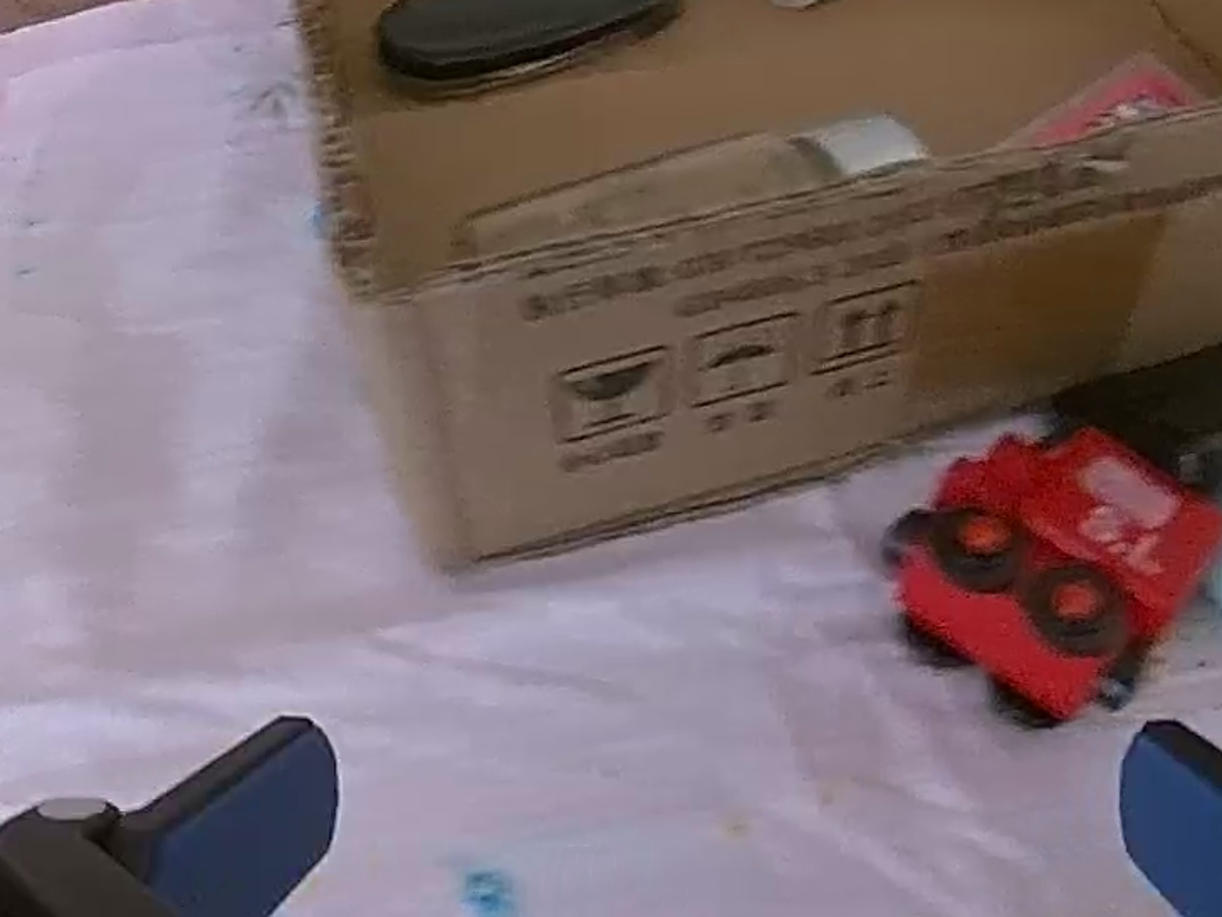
<question>If you measured both the cardboard box at (579,388) and the red toy truck, which would turn out narrower? Answer in JSON.</question>
<answer>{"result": "red toy truck"}</answer>
<question>Is the cardboard box at (579,388) down or up from the red toy truck as it appears in the image? Answer in JSON.</question>
<answer>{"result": "up"}</answer>
<question>The cardboard box at (579,388) doesn't move. Which way, right or left, does the red toy truck need to travel in the image to reach it? Answer in JSON.</question>
<answer>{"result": "left"}</answer>
